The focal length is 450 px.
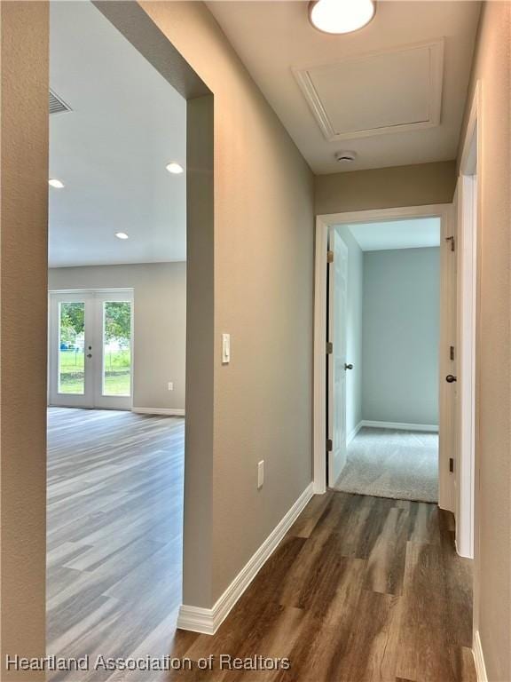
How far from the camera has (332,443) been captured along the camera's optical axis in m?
3.55

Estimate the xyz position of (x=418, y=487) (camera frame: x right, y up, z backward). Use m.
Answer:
(1.29, -1.17, -3.55)

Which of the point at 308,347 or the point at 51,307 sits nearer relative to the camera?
the point at 308,347

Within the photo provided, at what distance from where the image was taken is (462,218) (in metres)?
2.42

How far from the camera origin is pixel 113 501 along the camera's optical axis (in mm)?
3213

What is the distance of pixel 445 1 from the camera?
1655 mm

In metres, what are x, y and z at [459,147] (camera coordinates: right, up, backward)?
(1.24, 1.17, -2.70)

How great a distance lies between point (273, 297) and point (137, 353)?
5.24 metres

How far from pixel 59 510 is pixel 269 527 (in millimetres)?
1529

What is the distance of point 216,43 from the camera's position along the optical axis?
69.5 inches

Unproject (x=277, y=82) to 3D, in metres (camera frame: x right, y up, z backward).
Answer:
(0.11, 1.27, -2.19)

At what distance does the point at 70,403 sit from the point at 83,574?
20.1 ft

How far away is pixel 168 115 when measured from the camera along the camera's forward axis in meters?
2.62

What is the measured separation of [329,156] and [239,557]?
2.54 metres

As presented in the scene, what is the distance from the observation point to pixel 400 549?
248cm

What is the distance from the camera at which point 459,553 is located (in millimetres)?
2412

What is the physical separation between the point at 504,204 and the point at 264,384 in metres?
1.45

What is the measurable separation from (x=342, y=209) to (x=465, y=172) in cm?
113

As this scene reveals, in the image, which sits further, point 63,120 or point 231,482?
point 63,120

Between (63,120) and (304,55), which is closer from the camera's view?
(304,55)

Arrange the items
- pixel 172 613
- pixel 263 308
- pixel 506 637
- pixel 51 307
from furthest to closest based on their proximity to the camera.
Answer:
pixel 51 307 > pixel 263 308 > pixel 172 613 > pixel 506 637

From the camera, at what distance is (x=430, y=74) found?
6.87 ft

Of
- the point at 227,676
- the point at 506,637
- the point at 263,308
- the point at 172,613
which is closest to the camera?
the point at 506,637
